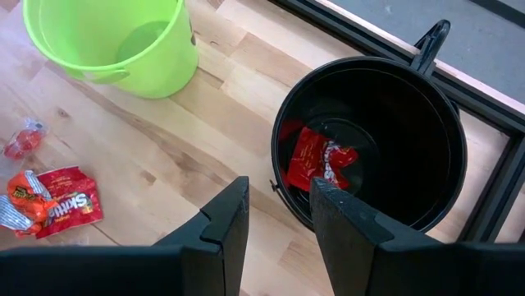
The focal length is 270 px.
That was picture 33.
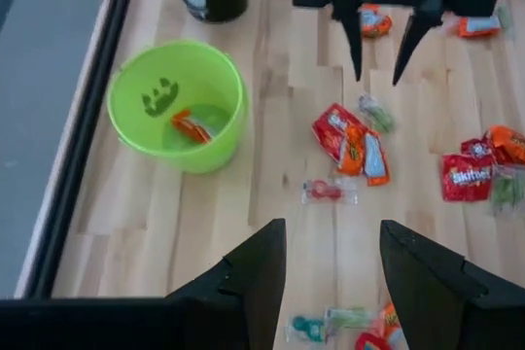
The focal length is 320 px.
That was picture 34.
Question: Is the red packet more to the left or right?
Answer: Right.

